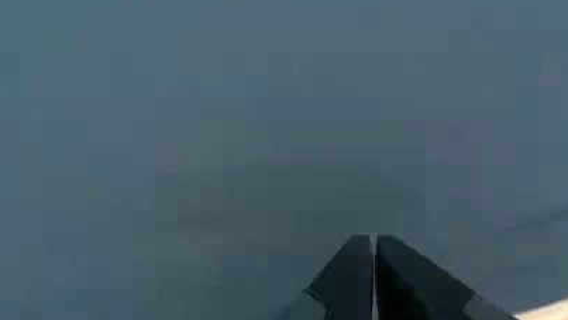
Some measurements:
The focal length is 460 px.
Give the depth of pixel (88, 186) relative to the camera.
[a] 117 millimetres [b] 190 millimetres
[a] 117 millimetres
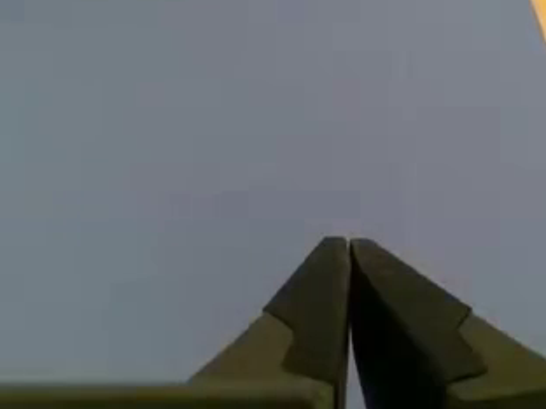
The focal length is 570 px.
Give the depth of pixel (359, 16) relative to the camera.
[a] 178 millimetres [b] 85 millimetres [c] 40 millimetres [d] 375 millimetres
[a] 178 millimetres
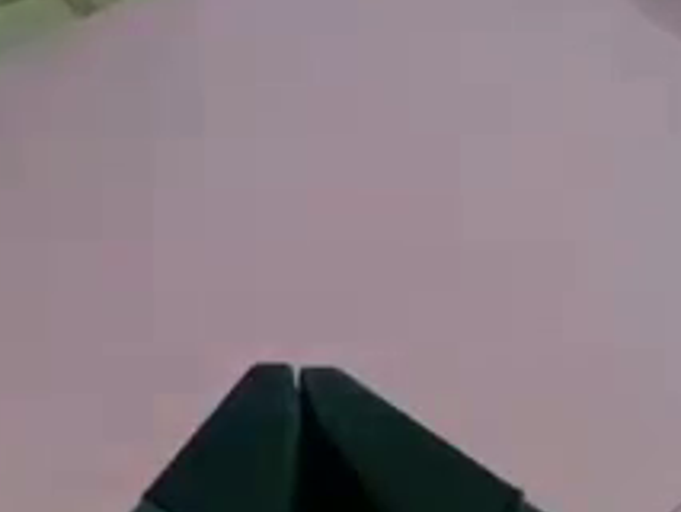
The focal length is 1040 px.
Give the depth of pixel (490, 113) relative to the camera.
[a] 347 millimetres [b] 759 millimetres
[a] 347 millimetres
